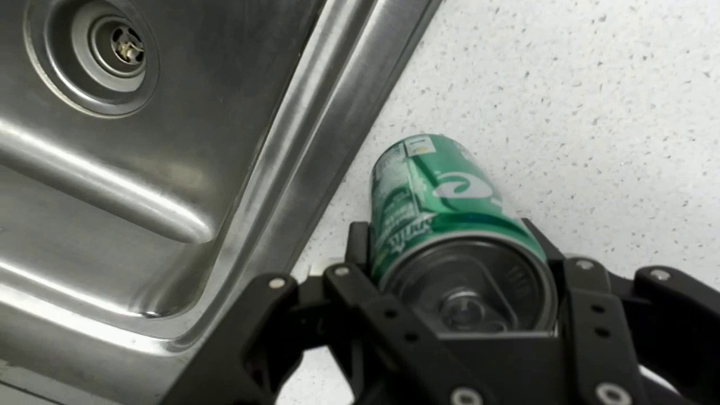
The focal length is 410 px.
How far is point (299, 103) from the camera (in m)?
0.21
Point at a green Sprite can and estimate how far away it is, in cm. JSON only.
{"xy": [458, 260], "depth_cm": 12.9}
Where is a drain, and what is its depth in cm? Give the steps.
Location: (91, 46)
Opposite edges: (31, 57), (158, 57)
Size in the image = 158 − 31 = 127 px
True size ≈ 11.4 cm
Distance = focal length × true size / size in the image = 410 × 11.4 / 127 = 36.8 cm
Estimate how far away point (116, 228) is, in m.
0.38
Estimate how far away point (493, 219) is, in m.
0.13
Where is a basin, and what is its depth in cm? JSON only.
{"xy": [191, 106], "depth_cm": 36.1}
